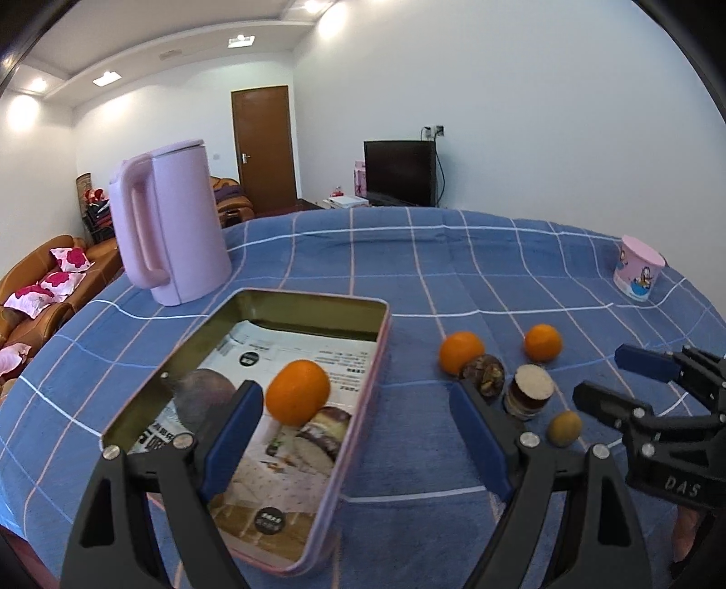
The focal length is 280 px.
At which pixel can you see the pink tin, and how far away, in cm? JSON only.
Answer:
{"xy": [363, 410], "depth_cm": 14.6}

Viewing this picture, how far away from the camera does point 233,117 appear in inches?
119.64

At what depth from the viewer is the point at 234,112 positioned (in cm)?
300.8

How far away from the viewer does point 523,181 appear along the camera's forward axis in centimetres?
106.3

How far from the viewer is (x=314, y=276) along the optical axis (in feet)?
1.205

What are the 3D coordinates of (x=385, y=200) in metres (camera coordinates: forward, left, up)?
(1.924, -0.228, 0.810)

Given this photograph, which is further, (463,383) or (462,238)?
(462,238)

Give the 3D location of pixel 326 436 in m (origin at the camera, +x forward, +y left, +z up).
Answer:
(0.138, 0.016, -0.068)

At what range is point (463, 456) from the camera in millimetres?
151

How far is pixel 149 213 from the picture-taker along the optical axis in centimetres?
25.5

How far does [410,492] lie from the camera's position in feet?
0.442

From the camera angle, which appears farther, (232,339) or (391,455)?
(232,339)

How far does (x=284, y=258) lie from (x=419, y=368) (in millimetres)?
274

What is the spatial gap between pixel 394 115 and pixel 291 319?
208.8 centimetres

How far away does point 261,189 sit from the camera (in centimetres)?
381.9

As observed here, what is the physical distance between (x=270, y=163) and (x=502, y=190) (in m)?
3.611

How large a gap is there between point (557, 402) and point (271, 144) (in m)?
4.493

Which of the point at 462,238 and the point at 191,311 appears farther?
the point at 462,238
